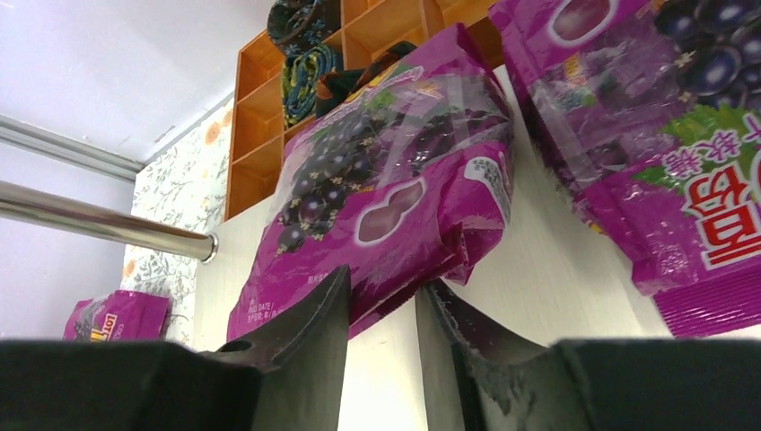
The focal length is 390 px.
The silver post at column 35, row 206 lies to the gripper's left.
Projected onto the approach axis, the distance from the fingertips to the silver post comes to 9.4 cm.
